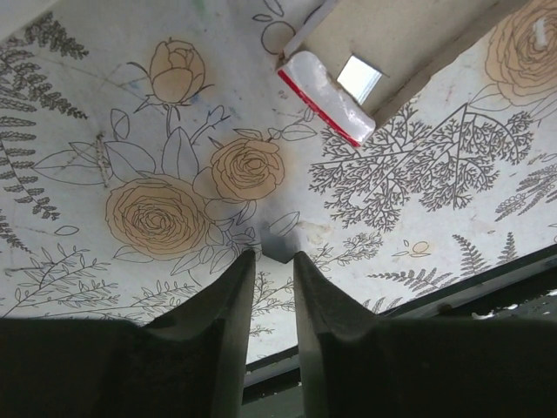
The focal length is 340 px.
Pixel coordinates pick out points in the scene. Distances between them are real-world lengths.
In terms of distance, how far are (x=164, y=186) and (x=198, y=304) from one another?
5.4cm

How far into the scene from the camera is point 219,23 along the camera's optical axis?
94mm

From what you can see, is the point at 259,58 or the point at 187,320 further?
the point at 259,58

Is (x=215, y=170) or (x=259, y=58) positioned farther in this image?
(x=215, y=170)

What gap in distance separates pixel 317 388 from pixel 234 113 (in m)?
0.08

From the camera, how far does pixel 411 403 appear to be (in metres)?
0.03

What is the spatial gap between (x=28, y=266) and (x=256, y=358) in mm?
127

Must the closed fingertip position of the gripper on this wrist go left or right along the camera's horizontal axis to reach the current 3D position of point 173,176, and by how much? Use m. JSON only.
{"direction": "left", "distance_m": 0.035}

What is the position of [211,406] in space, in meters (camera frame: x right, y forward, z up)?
(-0.015, 0.072, -0.041)

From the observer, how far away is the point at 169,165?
0.12 meters

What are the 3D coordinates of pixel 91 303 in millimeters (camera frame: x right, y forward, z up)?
(-88, 157, -42)

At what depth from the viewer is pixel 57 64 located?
0.10m

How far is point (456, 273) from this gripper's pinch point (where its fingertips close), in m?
0.10

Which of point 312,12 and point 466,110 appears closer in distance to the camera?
point 312,12

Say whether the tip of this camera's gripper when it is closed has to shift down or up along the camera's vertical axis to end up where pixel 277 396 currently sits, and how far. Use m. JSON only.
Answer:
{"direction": "down", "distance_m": 0.107}

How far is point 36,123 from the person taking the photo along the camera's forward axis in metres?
0.10

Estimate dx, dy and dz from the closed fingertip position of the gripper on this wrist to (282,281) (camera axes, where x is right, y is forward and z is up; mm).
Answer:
(5, 12, -14)

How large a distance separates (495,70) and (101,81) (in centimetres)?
12.5

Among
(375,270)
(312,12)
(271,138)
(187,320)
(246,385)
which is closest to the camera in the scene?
(187,320)

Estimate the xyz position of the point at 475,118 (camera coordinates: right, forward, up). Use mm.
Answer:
(70, 120, 34)

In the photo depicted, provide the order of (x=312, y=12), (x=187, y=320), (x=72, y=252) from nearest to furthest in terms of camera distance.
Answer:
1. (x=187, y=320)
2. (x=312, y=12)
3. (x=72, y=252)

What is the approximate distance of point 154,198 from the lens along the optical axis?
0.13 metres

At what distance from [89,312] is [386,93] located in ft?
0.53

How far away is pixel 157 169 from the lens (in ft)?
0.39

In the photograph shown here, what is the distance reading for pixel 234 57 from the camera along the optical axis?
0.326 feet

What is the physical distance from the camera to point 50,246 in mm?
134

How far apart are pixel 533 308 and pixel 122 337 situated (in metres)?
0.24
